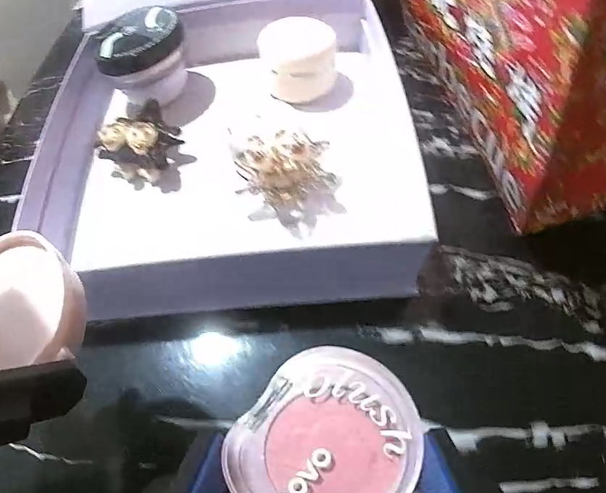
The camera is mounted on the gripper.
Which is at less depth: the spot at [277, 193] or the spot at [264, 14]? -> Going with the spot at [277, 193].
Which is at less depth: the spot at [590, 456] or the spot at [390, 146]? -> Going with the spot at [590, 456].
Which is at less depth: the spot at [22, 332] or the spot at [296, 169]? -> Going with the spot at [22, 332].
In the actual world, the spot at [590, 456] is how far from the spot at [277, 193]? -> My estimate is 23.4 cm.
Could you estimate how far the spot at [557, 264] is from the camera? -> Depth: 25.0 cm.
